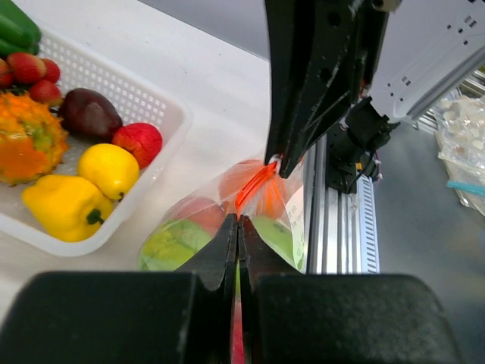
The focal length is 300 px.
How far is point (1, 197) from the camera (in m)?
0.37
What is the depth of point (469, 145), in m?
0.77
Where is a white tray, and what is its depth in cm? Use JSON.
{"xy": [139, 101], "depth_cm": 44.2}
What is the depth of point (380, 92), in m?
0.51
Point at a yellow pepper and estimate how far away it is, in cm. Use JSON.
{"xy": [68, 205], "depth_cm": 32.6}
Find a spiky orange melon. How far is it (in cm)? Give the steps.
Pixel: (34, 145)
Edge pixels: (34, 101), (34, 179)
Span in pixels = 179 - 101 = 78 px
Physical span ≈ 9.2 cm
Distance from the camera = focal length × physical span / span in pixels = 300 × 9.2 / 78 = 35.4 cm
